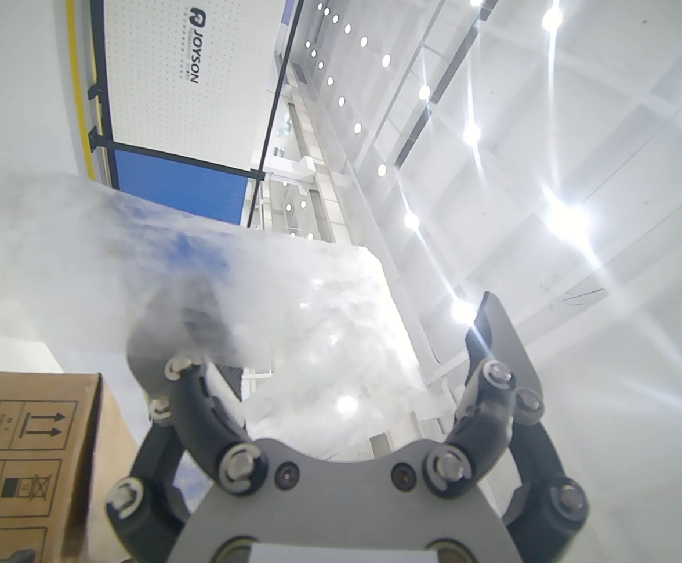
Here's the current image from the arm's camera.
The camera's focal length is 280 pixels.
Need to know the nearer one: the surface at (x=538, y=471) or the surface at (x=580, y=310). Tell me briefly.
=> Should be the surface at (x=538, y=471).
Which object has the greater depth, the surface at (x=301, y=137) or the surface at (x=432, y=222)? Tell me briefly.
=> The surface at (x=301, y=137), I'd say.
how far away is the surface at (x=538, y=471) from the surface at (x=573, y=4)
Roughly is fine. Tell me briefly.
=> Just about 6.6 metres.
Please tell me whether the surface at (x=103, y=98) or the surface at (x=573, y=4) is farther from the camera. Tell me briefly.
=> The surface at (x=573, y=4) lies farther out.
